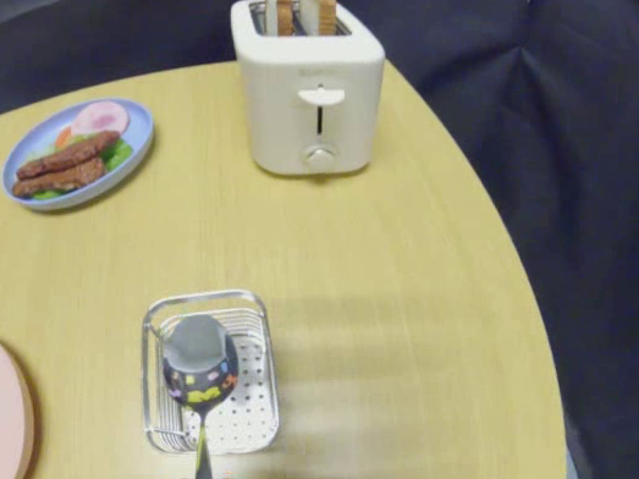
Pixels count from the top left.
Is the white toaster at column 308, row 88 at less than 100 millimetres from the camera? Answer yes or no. No.
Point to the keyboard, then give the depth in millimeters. Not visible.
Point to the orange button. Not visible.
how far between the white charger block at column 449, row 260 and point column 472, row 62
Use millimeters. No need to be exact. Not found.
